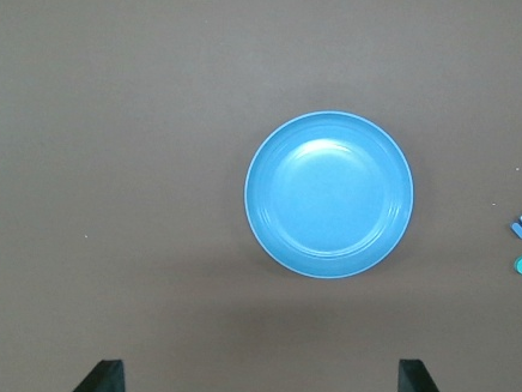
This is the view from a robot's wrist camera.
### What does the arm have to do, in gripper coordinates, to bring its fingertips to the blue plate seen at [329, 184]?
right 5.5 cm; up 4.0 cm; forward 40.1 cm

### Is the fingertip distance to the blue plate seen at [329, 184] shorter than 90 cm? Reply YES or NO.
YES

